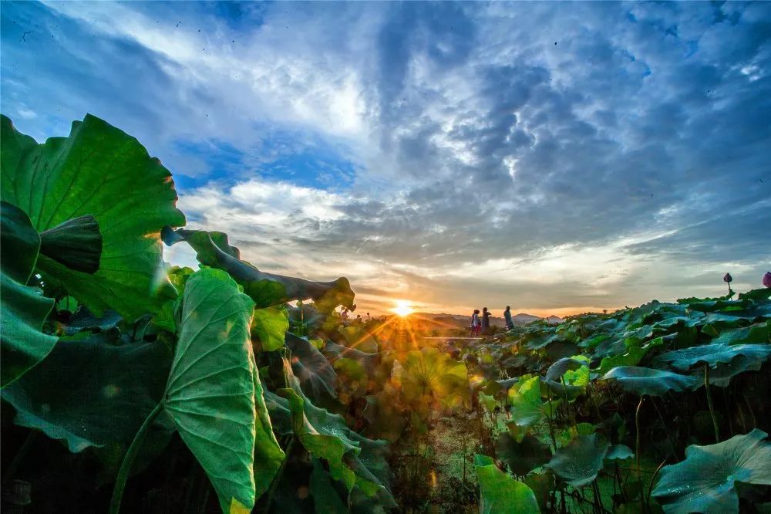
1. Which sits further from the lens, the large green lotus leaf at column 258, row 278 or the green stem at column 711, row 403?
the green stem
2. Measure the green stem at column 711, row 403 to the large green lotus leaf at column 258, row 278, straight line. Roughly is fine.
~166 cm
